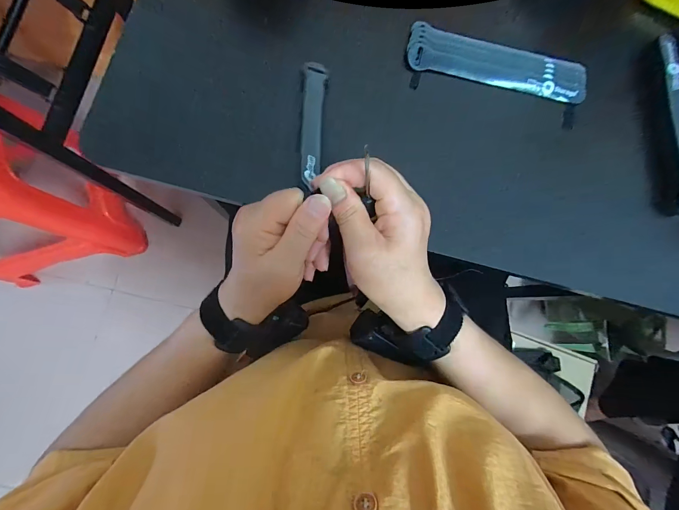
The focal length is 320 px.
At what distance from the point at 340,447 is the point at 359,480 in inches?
0.90

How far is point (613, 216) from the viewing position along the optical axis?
0.41 m

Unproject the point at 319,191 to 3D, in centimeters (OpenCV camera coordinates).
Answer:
(-1.4, -4.7, 23.4)

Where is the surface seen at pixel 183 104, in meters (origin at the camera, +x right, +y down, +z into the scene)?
(-0.236, -0.228, 0.479)

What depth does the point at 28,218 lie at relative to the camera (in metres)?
0.72

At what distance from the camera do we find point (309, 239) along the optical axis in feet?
0.78

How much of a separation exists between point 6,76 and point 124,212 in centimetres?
43.5

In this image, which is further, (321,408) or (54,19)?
(54,19)

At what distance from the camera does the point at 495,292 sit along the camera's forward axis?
53.2 cm

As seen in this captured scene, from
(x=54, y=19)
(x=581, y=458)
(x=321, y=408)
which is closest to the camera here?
(x=321, y=408)

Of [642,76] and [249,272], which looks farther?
[642,76]

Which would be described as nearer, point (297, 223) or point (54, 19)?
point (297, 223)

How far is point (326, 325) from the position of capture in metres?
0.35

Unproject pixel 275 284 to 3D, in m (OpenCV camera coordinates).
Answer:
(-0.050, 0.023, 0.247)

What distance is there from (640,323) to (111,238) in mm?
1427

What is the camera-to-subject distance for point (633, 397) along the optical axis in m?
1.03

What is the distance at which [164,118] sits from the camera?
1.556 ft

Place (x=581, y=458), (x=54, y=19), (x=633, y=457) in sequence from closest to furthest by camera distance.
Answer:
(x=581, y=458), (x=633, y=457), (x=54, y=19)

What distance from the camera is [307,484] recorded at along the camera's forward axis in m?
0.18

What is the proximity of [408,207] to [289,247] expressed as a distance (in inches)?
3.59

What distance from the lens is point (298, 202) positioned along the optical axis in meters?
0.24

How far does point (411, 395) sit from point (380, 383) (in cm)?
2.4

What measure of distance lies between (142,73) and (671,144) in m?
0.64
